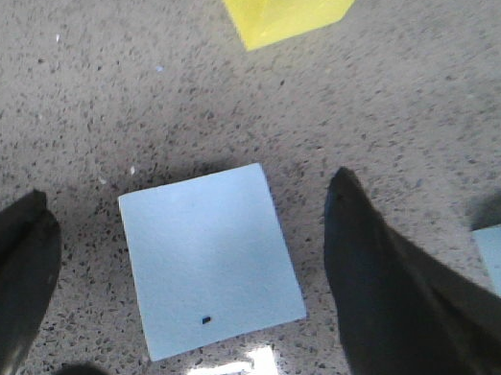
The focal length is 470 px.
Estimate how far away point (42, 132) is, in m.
0.245
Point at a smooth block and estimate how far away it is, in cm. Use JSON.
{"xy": [214, 271], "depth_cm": 17.3}
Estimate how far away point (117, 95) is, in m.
0.255
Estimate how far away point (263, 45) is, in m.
0.272
